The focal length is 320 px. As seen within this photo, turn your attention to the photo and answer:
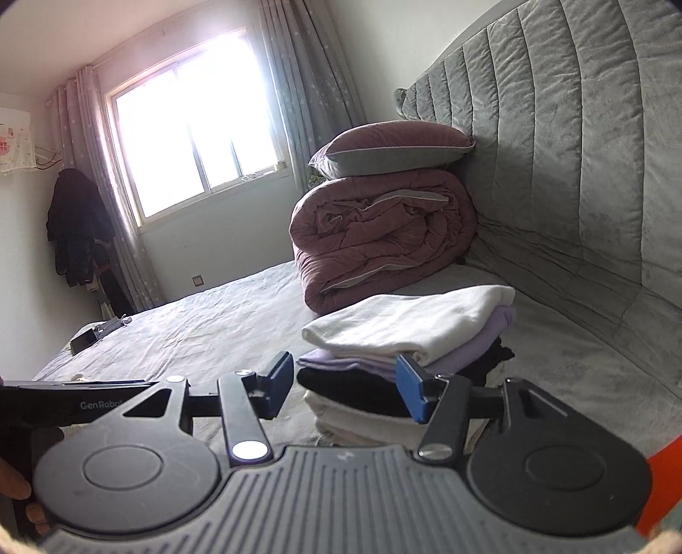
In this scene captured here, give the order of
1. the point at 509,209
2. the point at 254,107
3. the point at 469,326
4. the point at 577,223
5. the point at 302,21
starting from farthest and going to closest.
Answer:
1. the point at 254,107
2. the point at 302,21
3. the point at 509,209
4. the point at 577,223
5. the point at 469,326

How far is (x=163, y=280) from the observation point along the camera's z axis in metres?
2.407

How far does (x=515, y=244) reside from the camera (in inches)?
25.56

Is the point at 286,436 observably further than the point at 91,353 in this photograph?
No

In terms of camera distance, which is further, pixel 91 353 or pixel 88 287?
pixel 88 287

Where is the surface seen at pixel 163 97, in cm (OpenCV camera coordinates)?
(-154.2, -159.6, 205.9)

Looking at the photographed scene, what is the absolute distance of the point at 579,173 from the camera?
42.0 cm

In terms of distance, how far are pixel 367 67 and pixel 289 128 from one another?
2.333 feet

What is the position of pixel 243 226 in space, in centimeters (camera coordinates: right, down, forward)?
(-78.7, -44.3, 239.6)

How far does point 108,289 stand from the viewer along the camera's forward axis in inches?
86.46

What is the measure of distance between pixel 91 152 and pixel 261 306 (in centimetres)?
235.9

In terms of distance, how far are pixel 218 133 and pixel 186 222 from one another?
79.0cm

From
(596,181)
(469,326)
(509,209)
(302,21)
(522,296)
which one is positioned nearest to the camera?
(469,326)

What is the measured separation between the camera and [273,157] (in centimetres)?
241.0

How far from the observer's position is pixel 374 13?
1241 mm

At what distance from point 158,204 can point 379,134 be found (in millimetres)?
2397

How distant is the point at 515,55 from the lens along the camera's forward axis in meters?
0.496

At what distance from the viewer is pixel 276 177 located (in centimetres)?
232.9

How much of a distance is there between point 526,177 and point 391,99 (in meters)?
1.292

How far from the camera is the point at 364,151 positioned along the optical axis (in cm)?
71.7

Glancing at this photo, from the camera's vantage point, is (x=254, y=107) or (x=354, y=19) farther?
(x=254, y=107)

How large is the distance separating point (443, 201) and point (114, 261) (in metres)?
2.577

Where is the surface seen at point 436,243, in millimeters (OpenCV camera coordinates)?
(252, -108, 825)
